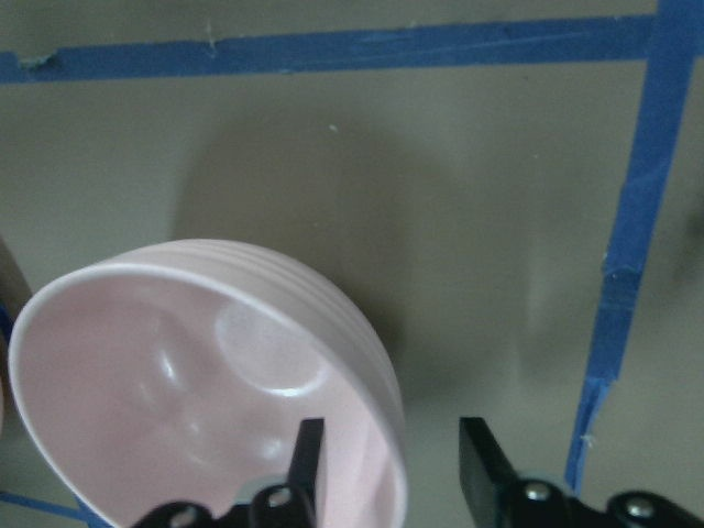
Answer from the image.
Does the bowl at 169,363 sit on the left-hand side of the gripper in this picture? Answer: Yes
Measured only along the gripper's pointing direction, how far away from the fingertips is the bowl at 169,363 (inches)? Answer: 1.3
